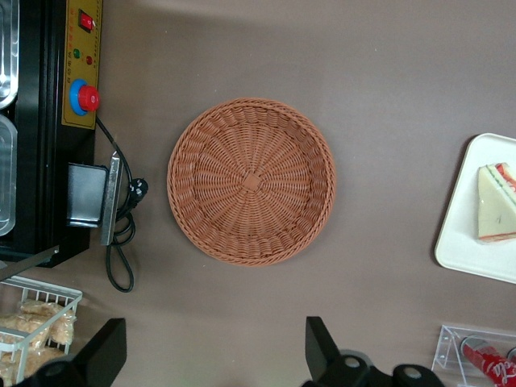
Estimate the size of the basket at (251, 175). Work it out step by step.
Physical span ≈ 28.8 cm
Edge pixels: (251, 98), (251, 265)
Span in the image = 265 - 98 = 167 px
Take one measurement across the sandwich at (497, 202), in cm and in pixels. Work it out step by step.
Physical span ≈ 14.2 cm
Edge pixels: (497, 164), (497, 240)
Span in the image = 240 - 164 = 76 px
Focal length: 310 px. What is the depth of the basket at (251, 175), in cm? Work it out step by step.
Depth = focal length · physical span / span in the image = 310 · 28.8 / 167 = 53.5 cm
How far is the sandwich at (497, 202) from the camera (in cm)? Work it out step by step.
Depth = focal length · physical span / span in the image = 310 · 14.2 / 76 = 57.9 cm
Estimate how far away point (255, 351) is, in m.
0.638
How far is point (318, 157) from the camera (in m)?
0.547
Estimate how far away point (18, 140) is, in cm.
45.7
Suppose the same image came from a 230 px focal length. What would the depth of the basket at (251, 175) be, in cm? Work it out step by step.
Depth = focal length · physical span / span in the image = 230 · 28.8 / 167 = 39.7 cm
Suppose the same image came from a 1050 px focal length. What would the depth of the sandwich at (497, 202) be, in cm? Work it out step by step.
Depth = focal length · physical span / span in the image = 1050 · 14.2 / 76 = 196.2 cm
